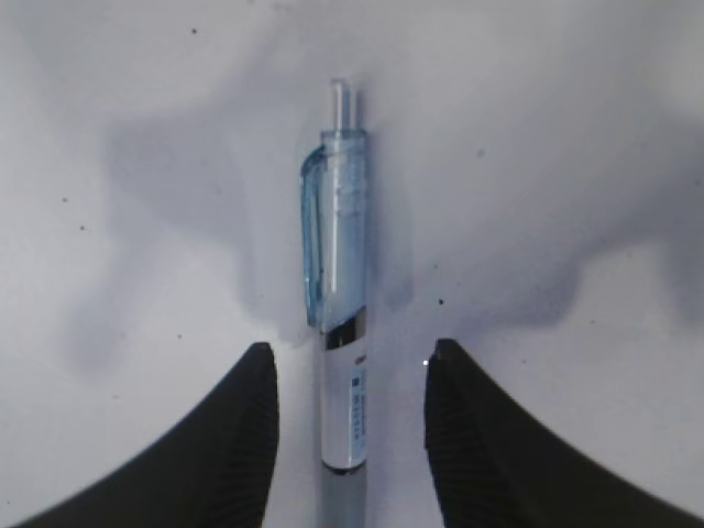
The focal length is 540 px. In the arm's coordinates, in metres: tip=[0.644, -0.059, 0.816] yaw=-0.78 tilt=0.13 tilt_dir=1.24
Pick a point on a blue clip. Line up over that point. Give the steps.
Blue clip: at (310, 242)
Spot straight below the gripper: (350, 337)
Error right in the image ≈ -0.010 m
Error up in the image ≈ 0.023 m
Image right, in the arm's axes = (cos(yaw), sin(yaw)) = (cos(-0.78), sin(-0.78)) = (0.711, -0.703)
Image up, in the arm's axes = (-sin(yaw), cos(yaw)) = (0.703, 0.711)
Move = error right * image right + error up * image up = -0.010 * (0.711, -0.703) + 0.023 * (0.703, 0.711) = (0.009, 0.023) m
New position = tip + move = (0.644, -0.059) + (0.009, 0.023) = (0.653, -0.036) m
Length of the move = sqrt(0.009^2 + 0.023^2) = 0.025 m
Already lined up (within 0.02 m)? 0.025 >= 0.02, so no
